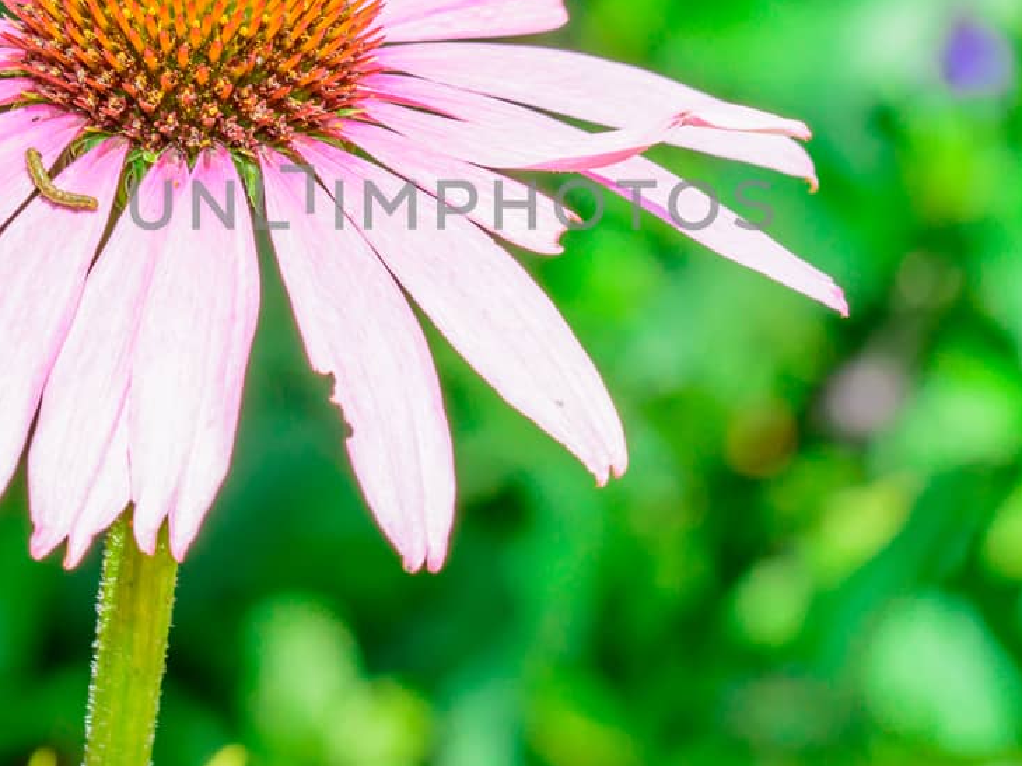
**Question:** Checking: how far is the pale pink petal seen at column 606, row 95 from my camera right now? Give it in centimeters.
**Answer:** That's 23.8 centimetres.

**Question:** Checking: how far is the spot at column 167, row 46 from my camera right now? Give it in centimeters.
**Answer:** That's 25.2 centimetres.

**Question:** Checking: how far is the spot at column 217, row 339 from my camera right now? Give it in centimeters.
**Answer:** That's 20.9 centimetres.

